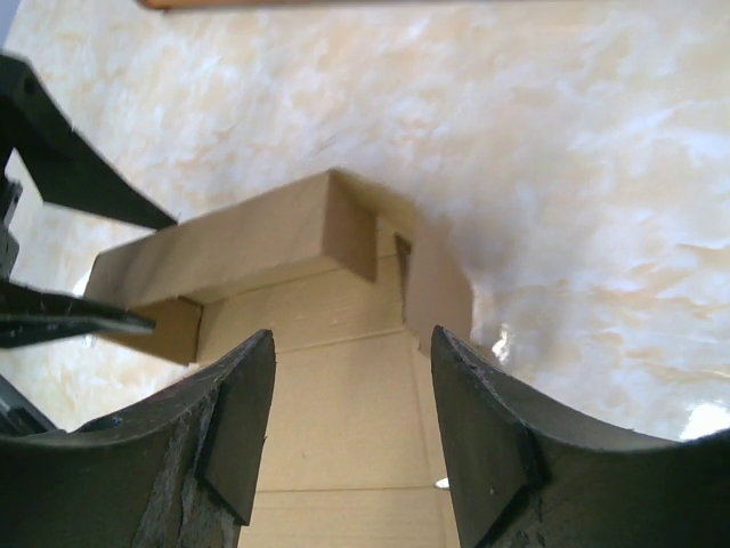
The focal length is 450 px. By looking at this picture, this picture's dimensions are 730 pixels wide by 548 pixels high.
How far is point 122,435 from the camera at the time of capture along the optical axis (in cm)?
6.5

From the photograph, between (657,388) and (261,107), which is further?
(261,107)

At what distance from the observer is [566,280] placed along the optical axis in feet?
0.79

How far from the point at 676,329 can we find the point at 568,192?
89 millimetres

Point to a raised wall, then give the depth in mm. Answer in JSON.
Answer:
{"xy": [240, 246], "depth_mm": 222}

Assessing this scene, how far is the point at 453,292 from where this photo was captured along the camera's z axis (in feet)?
0.76

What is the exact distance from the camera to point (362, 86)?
323 millimetres

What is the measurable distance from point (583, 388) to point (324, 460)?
0.16 meters

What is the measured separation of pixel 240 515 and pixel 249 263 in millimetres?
131

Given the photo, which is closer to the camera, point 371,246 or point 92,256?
point 371,246

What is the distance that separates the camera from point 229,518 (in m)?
0.10

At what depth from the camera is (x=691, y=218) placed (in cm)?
22.0

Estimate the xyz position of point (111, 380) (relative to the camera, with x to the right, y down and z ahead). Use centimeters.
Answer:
(-22.4, 9.1, 39.2)

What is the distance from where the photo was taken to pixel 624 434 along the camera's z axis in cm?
7.1

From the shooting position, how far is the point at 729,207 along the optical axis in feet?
0.70

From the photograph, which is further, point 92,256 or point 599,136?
point 92,256

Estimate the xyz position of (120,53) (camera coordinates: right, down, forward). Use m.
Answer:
(-0.260, -0.238, 0.469)

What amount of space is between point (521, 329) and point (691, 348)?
0.08 meters
